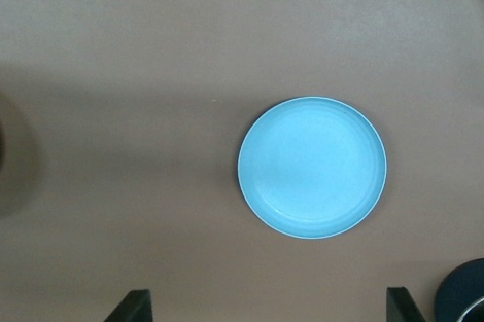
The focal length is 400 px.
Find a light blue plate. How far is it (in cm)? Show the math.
Location: (311, 167)
Edge pixels: (248, 135), (377, 200)
Span in pixels = sqrt((377 - 248)^2 + (200 - 135)^2) = 144 px
True span: about 19.9 cm
Distance from the camera = focal length * true span / span in pixels = 400 * 19.9 / 144 = 55.3 cm
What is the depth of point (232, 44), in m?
0.525
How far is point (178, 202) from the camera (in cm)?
57.4
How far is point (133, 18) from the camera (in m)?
0.519
